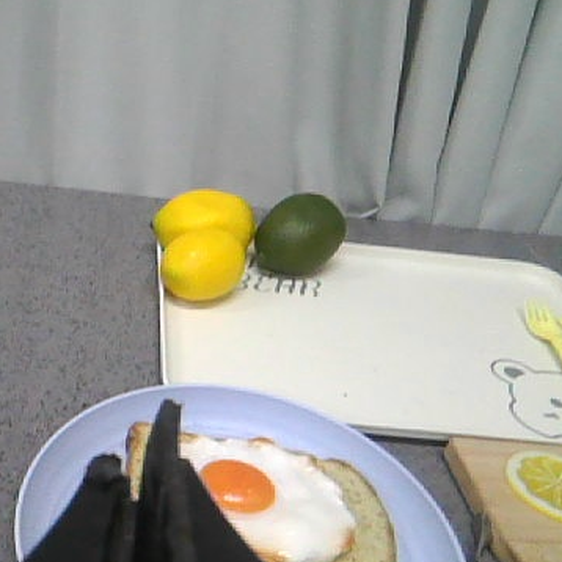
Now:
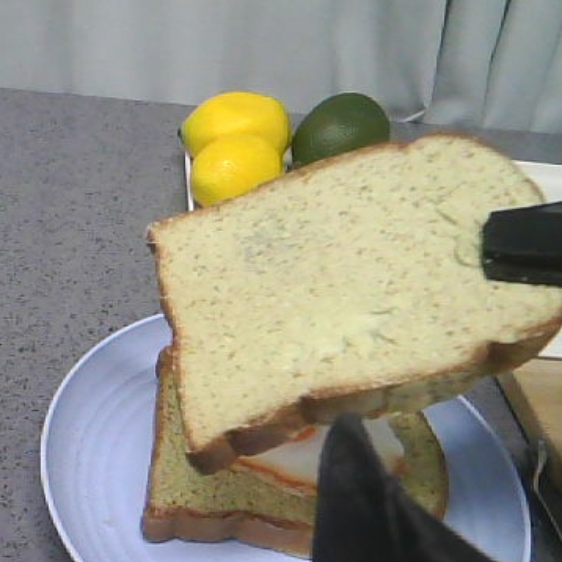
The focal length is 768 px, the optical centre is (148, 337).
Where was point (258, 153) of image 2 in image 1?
[223, 245]
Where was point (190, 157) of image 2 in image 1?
[161, 247]
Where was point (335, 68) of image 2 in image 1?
[295, 169]
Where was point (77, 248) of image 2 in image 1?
[54, 329]
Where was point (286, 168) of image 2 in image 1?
[250, 259]
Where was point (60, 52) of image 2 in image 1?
[42, 148]
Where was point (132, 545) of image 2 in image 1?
out of view
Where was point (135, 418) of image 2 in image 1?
hidden
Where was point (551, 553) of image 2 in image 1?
out of view
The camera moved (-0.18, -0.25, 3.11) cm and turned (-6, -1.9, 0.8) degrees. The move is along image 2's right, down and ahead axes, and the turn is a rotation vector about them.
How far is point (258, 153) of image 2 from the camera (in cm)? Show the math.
Match in image 1: (223, 245)
Lens distortion: small
With the camera's turn undone = (223, 245) rotated by (6, 1.9, -0.8) degrees = (249, 160)
Disparity in x = 249 − 258 = -9 px, too small to triangulate
Depth ≈ 55.7 cm
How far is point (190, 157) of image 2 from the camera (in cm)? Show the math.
Match in image 1: (161, 247)
Lens distortion: small
With the camera's turn undone = (161, 247) rotated by (6, 1.9, -0.8) degrees = (185, 164)
Disparity in y = 164 − 157 = 7 px, too small to triangulate
Depth ≈ 61.2 cm
